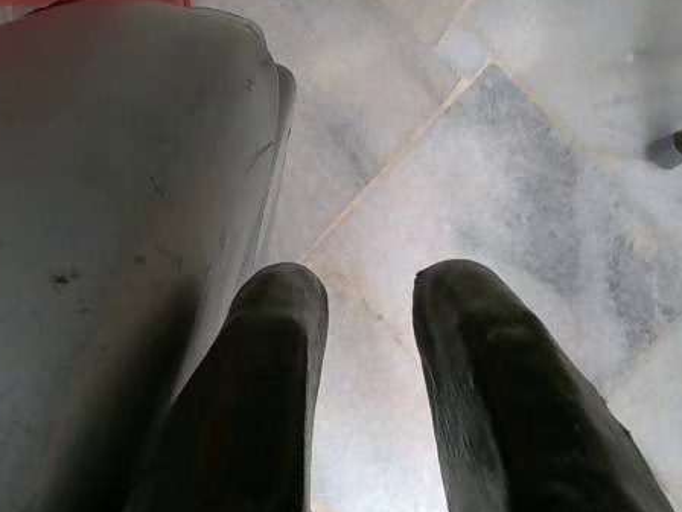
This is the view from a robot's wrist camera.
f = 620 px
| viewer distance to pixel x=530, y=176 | 527 mm. |
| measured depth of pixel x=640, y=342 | 546 mm. |
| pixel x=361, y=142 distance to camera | 513 mm. |
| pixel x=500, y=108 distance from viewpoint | 520 mm. |
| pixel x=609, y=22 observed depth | 515 mm. |
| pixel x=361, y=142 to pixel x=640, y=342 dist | 303 mm. |
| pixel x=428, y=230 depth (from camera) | 525 mm. |
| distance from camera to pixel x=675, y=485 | 555 mm. |
